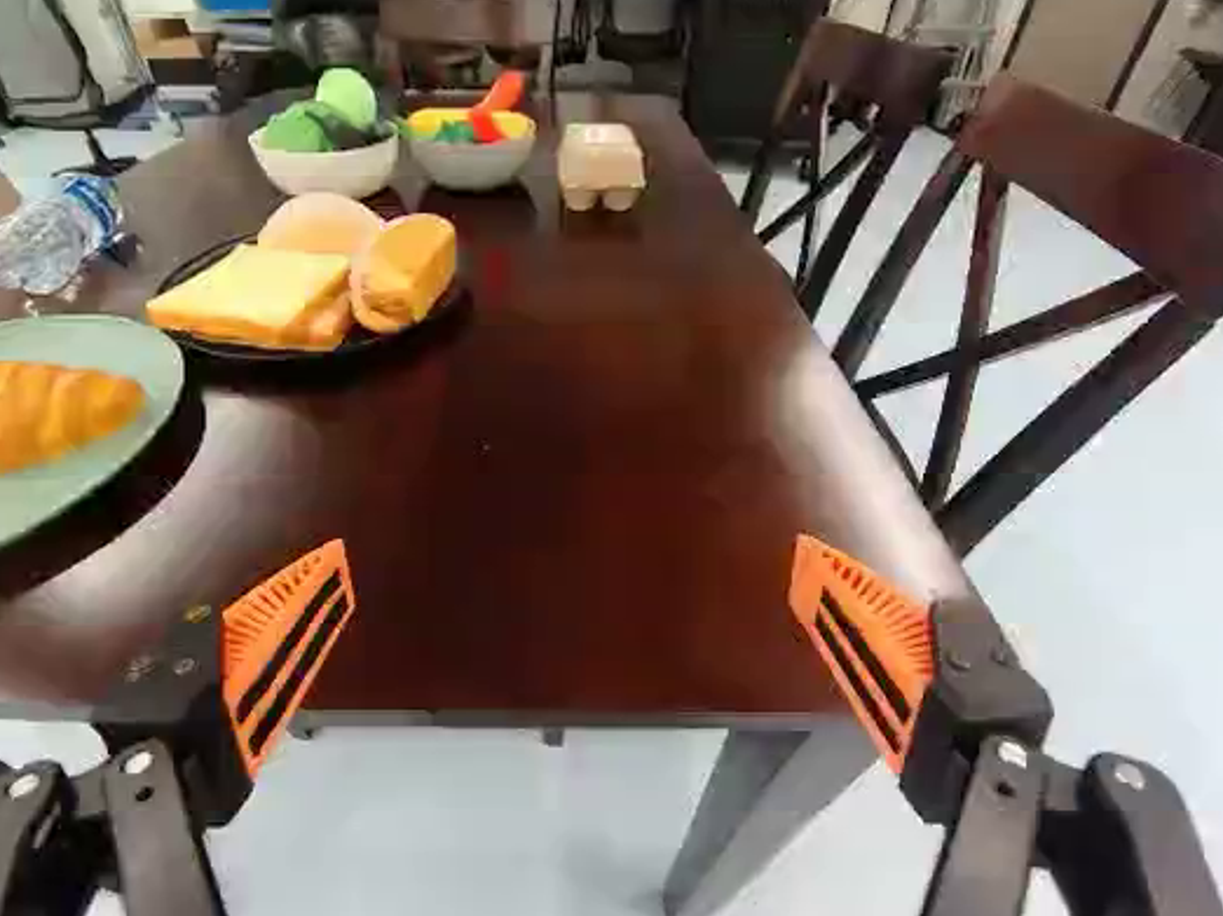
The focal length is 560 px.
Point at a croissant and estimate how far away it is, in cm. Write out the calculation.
Position in the image: (3, 420)
Edges: (0, 361), (6, 471)
Size in pixels = sqrt((6 - 0)^2 + (471 - 361)^2) = 110 px
Actual size ≈ 6.4 cm
Depth = focal length * actual size / size in pixels = 560 * 6.4 / 110 = 32.6 cm
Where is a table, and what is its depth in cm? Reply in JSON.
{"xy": [572, 472], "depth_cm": 33.4}
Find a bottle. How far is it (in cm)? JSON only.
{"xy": [52, 235], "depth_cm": 46.6}
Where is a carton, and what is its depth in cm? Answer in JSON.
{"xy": [605, 165], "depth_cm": 62.0}
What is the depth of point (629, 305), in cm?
48.3
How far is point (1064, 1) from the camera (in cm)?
343.4
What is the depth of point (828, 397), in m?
0.388
